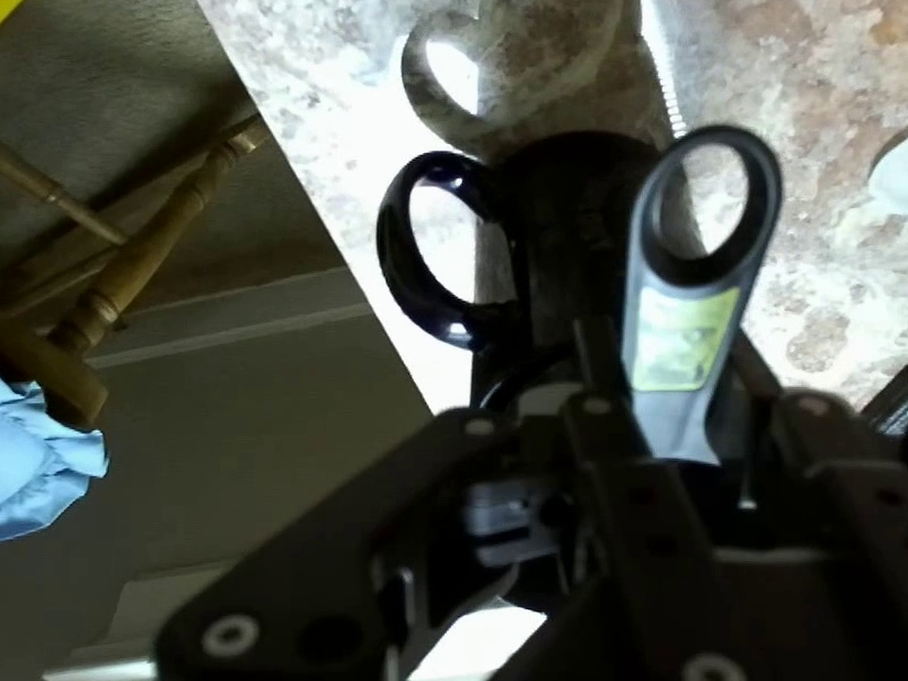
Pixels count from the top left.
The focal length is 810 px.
the small yellow label grip opening (centimeters) = 1.5
the small yellow label depth (from camera) (centimeters) = 14.1
